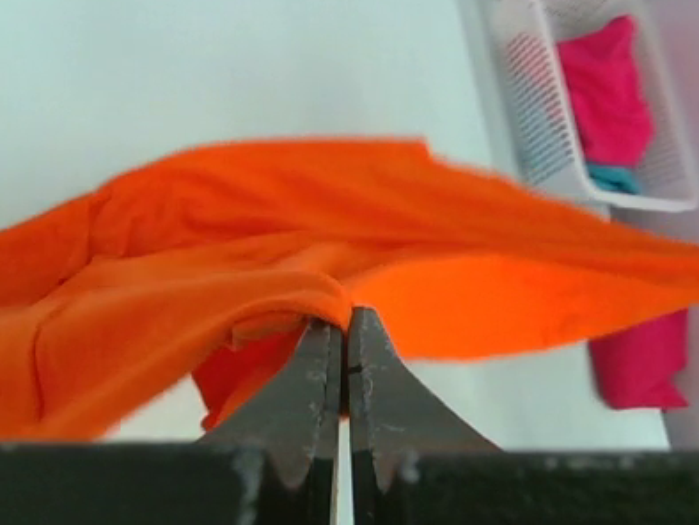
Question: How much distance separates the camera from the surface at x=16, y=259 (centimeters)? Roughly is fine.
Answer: 50 centimeters

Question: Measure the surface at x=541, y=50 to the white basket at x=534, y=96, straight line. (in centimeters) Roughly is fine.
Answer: 6 centimeters

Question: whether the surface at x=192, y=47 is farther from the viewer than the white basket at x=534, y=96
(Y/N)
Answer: N

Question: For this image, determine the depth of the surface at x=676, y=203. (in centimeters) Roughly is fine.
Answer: 89 centimeters

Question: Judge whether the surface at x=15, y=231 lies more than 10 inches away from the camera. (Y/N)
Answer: Y

